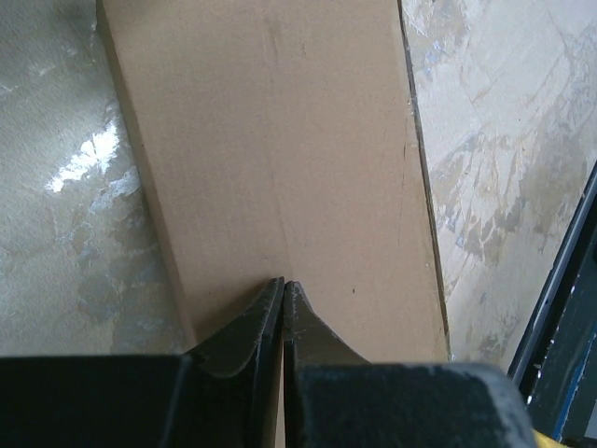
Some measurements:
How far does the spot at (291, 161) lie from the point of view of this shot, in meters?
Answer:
It's about 0.158 m away.
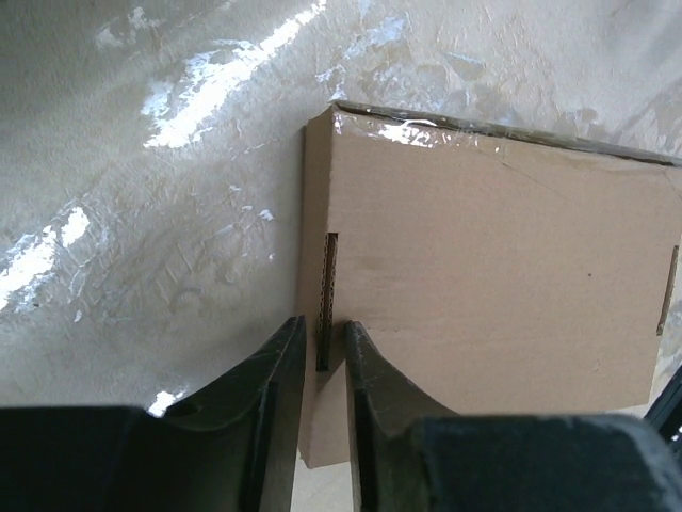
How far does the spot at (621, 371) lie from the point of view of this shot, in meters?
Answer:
It's about 0.215 m away.
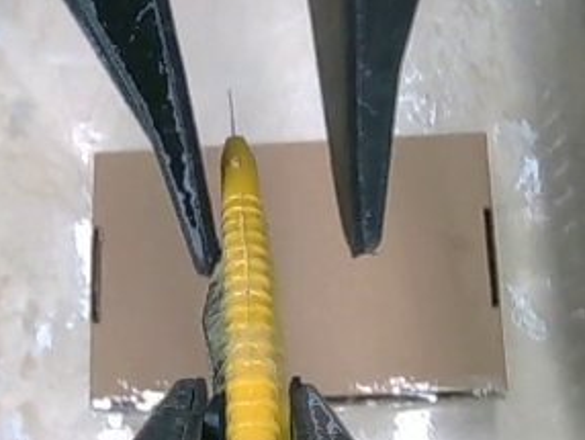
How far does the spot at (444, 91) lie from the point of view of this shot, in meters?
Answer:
It's about 0.457 m away.
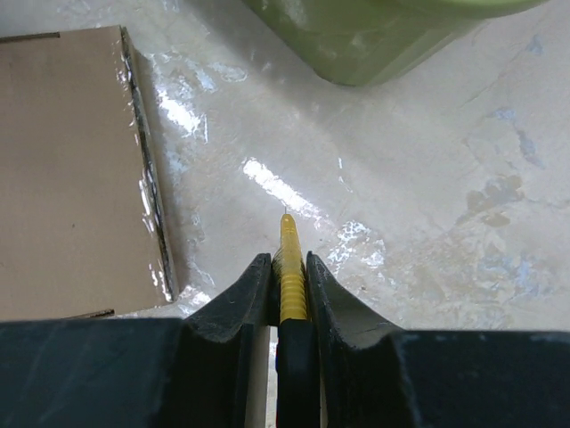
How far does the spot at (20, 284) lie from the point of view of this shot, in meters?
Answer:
It's about 0.237 m away.
